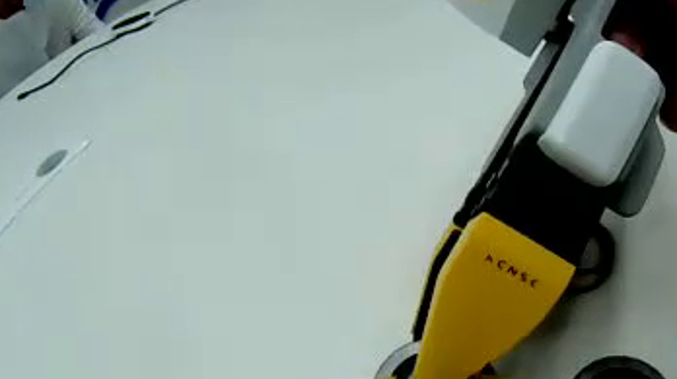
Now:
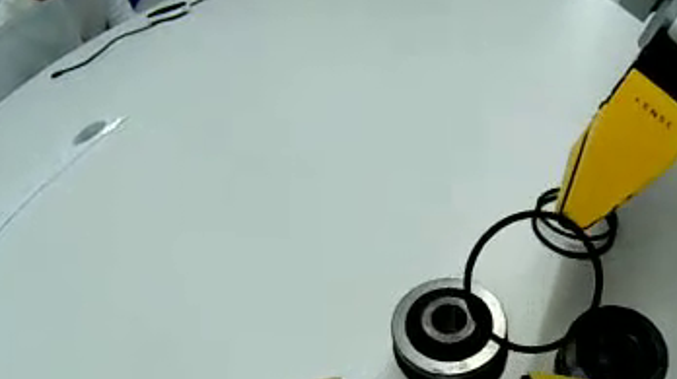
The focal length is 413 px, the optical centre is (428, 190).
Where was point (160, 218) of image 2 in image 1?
[124, 263]
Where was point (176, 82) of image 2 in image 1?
[138, 103]
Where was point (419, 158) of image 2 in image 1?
[392, 184]
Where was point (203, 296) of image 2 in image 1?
[173, 352]
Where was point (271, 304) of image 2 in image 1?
[243, 361]
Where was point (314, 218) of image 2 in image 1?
[282, 260]
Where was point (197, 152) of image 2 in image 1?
[159, 185]
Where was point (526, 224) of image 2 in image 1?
hidden
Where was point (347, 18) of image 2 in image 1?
[313, 24]
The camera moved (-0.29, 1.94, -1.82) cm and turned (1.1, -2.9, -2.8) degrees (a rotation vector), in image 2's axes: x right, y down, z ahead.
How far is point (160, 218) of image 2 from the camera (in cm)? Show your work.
Same point in image 1: (124, 263)
Lens distortion: too large to triangulate
Depth by eye ≈ 21.2 cm
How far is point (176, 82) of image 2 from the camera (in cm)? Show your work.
Same point in image 1: (138, 103)
Lens distortion: too large to triangulate
Depth by eye ≈ 36.9 cm
